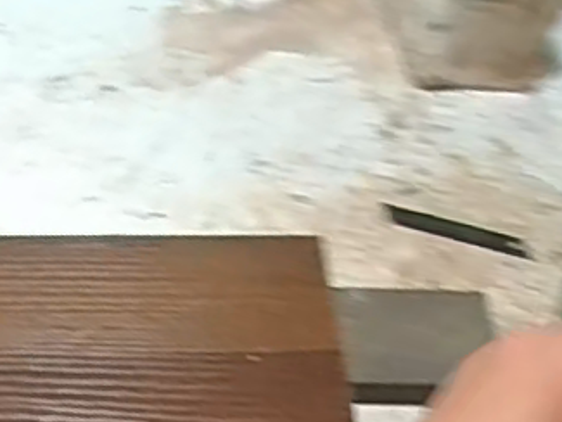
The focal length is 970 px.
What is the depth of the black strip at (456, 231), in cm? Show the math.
Edges: (386, 212), (528, 250)
Real span: about 10.0 cm
Span in the image = sqrt((528 - 386)^2 + (250 - 212)^2) = 147 px
Depth = focal length * real span / span in the image = 970 * 10.0 / 147 = 66.0 cm
